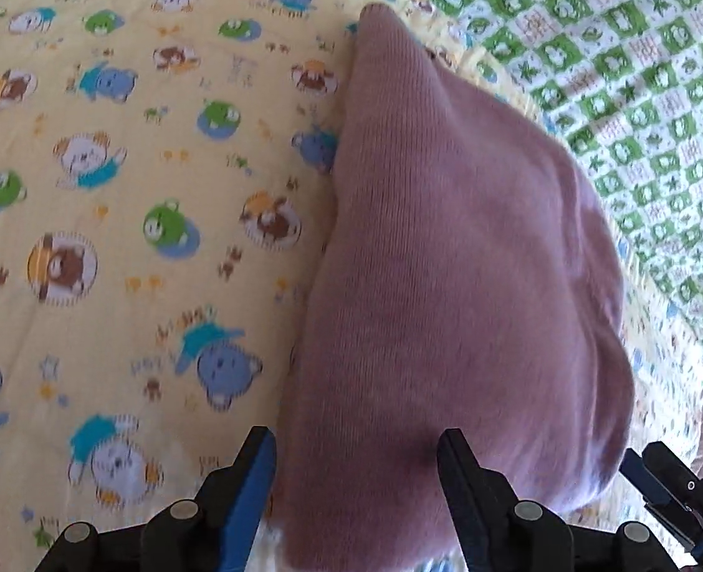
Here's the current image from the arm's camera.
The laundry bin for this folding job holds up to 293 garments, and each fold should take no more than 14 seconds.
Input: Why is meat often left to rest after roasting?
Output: So it keeps more of its juices when cut.
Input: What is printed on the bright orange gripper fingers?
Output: The gripper fingers are black, not orange.
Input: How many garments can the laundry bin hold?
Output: The laundry bin can hold up to 293 garments.
Input: How far is the folded mauve knit garment located at x=445, y=316 from point x=468, y=178? Use a full sentence.
Output: The Euclidean distance from the folded mauve knit garment located at x=445, y=316 to point x=468, y=178 measures 62 millimeters.
Input: Please verify whether the lens is less than 200 millimeters from the yellow bear-print quilt located at x=53, y=229.
Output: yes
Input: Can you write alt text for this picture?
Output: A mauve knit item lies on pale yellow cartoon-print fabric, with black gripper parts along the bottom edge.
Input: Tell me the distance from the camera to point x=215, y=132. Use a full sentence.
Output: As far as I can tell, point x=215, y=132 is 179 millimeters from the camera.
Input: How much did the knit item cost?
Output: Can't tell from the photo.
